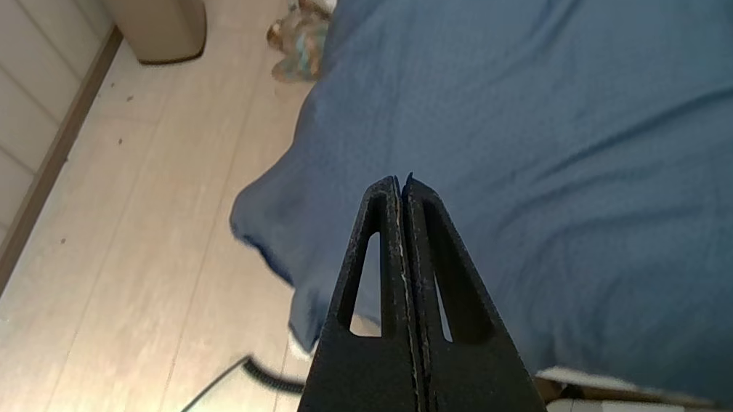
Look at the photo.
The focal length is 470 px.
### Depth to the spot at x=278, y=291, please. Use centimeters. A rough figure will do.
109 cm or so.

### Okay, the spot at x=205, y=37 versus the spot at x=556, y=89: which one's closer to the camera?
It looks like the spot at x=556, y=89 is nearer.

### Compute the depth of the spot at x=649, y=248 in camera coordinates. Use centimeters. A rough figure will do.
35 cm, roughly.

### How far away from the viewer does the spot at x=135, y=337 sit, in centimeters? A rough figure will do.
105 cm or so.

